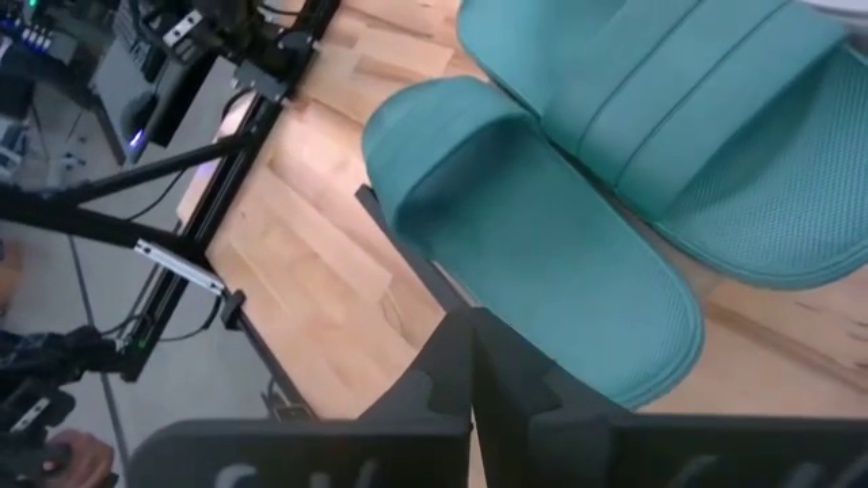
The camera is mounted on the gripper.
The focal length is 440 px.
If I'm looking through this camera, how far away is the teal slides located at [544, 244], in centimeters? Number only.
23.5
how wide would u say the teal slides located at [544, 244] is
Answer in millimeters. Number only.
87
